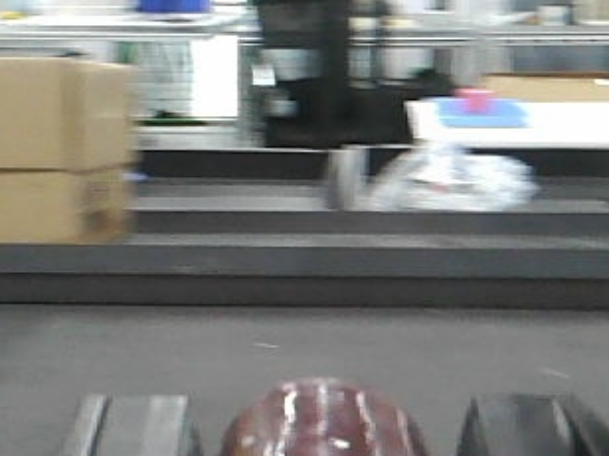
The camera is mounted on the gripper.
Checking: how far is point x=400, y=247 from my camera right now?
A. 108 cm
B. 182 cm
A

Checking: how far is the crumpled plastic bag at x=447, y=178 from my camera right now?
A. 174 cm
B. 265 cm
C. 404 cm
A

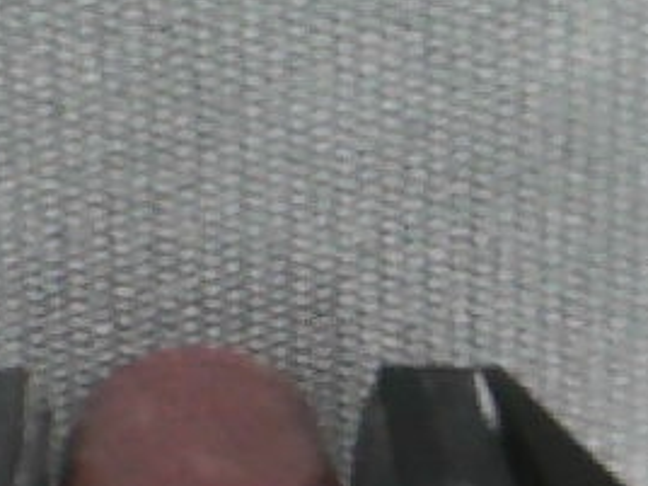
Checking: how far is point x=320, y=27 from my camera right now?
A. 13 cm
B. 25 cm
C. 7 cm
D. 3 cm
A

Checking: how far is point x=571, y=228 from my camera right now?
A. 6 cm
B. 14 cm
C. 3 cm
B

